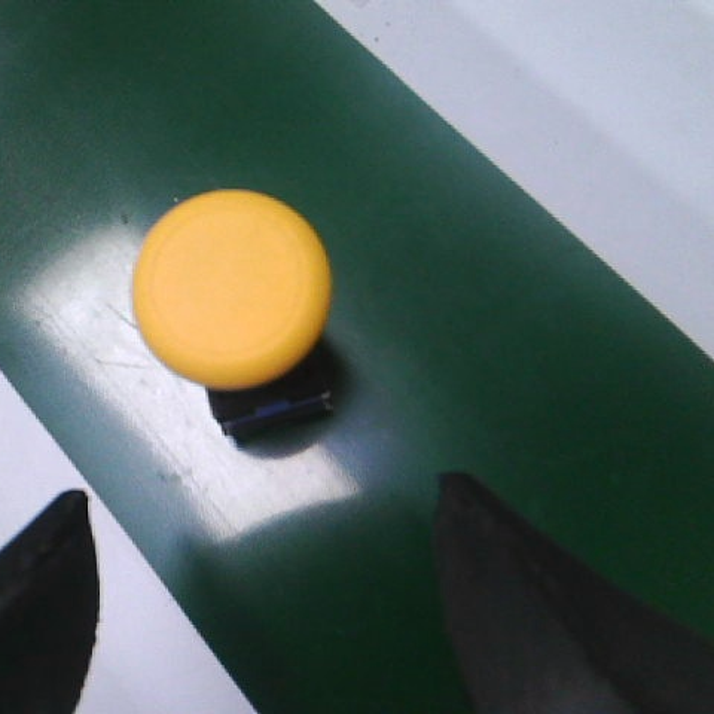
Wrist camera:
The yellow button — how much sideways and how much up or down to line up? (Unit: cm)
Left 0.7 cm / up 3.6 cm.

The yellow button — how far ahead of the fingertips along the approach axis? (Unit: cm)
3.0 cm.

